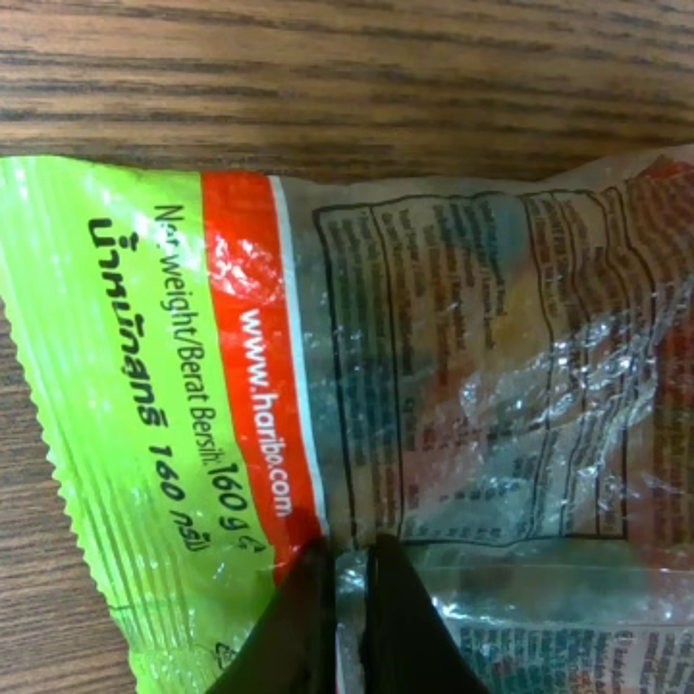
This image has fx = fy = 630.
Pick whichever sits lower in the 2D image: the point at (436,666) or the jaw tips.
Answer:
The point at (436,666).
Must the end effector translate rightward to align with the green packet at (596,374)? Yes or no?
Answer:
Yes.
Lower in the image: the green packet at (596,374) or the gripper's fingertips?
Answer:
The gripper's fingertips.
